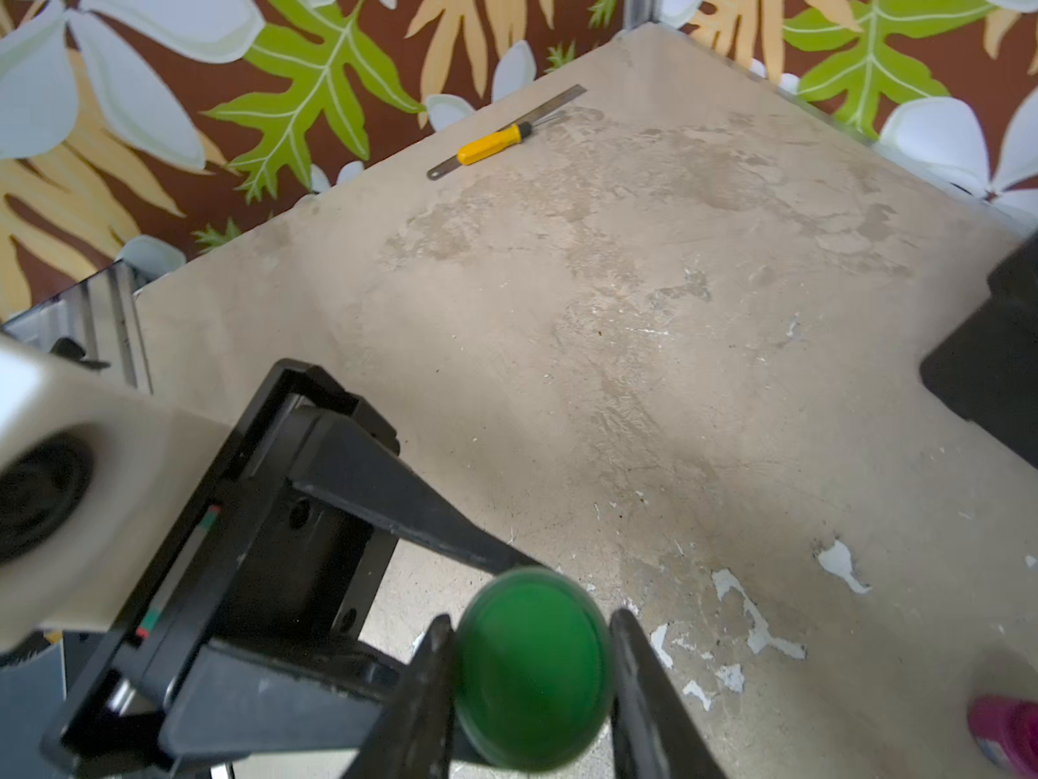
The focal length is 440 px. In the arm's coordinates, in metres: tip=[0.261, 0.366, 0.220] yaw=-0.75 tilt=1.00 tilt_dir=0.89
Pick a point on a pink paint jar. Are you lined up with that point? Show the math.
Pink paint jar: at (1027, 739)
Going straight down, the gripper lands at: (529, 638)
Gap right in the image ≈ 0.229 m
Gap up in the image ≈ -0.031 m
Image right, in the arm's axes = (cos(yaw), sin(yaw)) = (cos(-0.75), sin(-0.75)) = (0.732, -0.682)
Image up, in the arm's axes = (-sin(yaw), cos(yaw)) = (0.682, 0.732)
Move = gap right · image right + gap up · image up = 0.229 · (0.732, -0.682) + (-0.031) · (0.682, 0.732) = (0.146, -0.179) m
New position = tip + move = (0.261, 0.366) + (0.146, -0.179) = (0.407, 0.187) m
Length of the move = √(0.146² + (-0.179)²) = 0.231 m
Lined up (within 0.02 m)? 0.231 ≥ 0.02, so no
